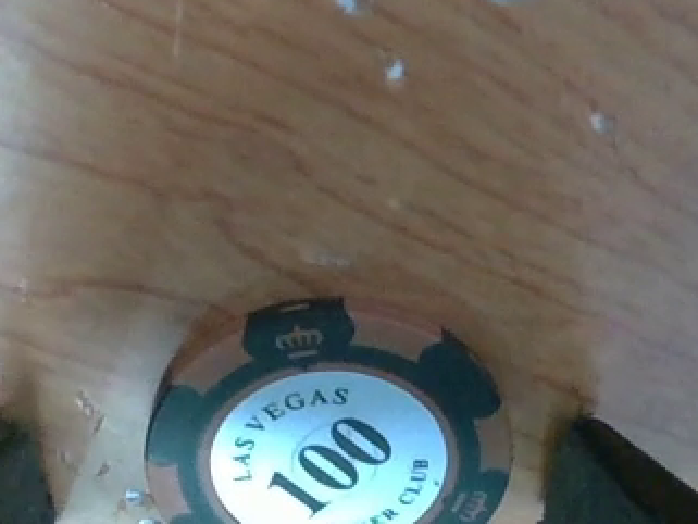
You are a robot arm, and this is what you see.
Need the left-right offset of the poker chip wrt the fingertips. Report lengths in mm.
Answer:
Right 4 mm.
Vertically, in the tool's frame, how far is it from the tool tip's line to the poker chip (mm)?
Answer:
Up 7 mm.
